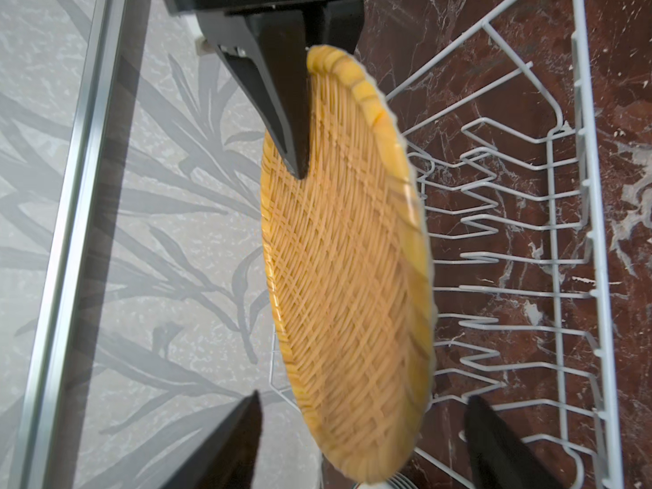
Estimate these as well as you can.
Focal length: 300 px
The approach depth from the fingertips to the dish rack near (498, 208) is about twenty-three centimetres.
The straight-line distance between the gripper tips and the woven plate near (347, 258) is six centimetres.
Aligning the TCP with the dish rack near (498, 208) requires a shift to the right.
